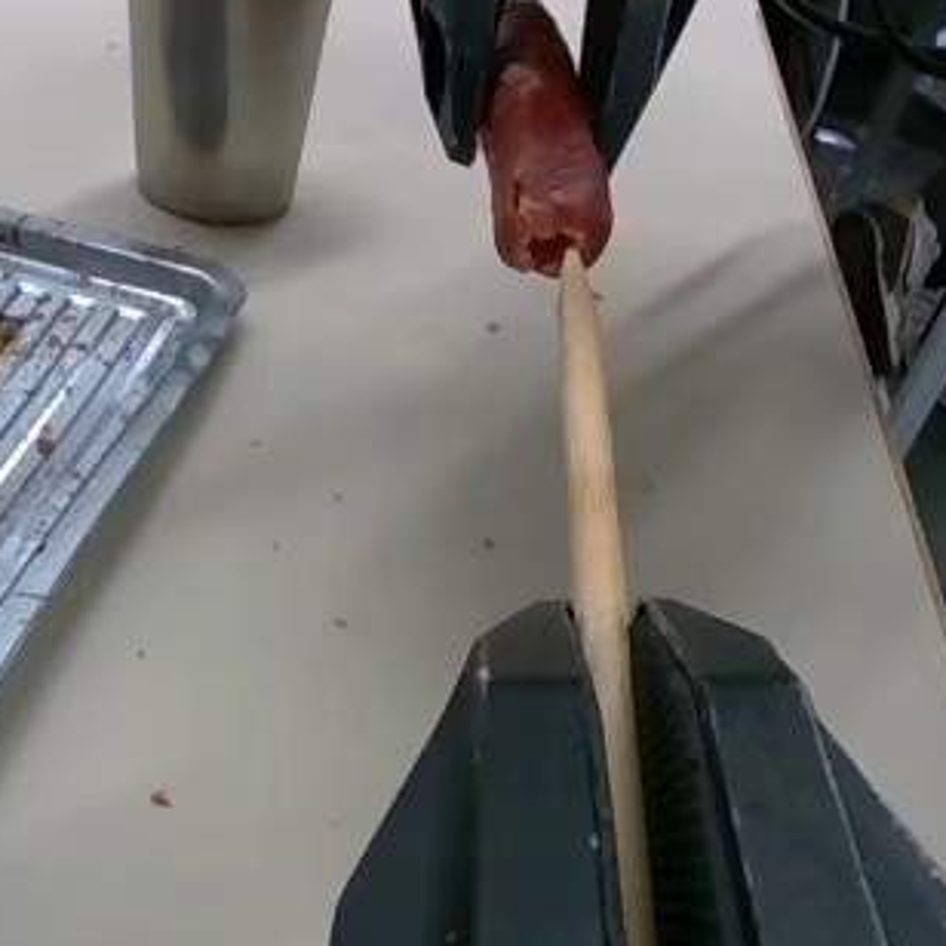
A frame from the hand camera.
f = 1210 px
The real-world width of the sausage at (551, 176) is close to 1.6 cm.
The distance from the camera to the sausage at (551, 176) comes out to 17.2 cm.
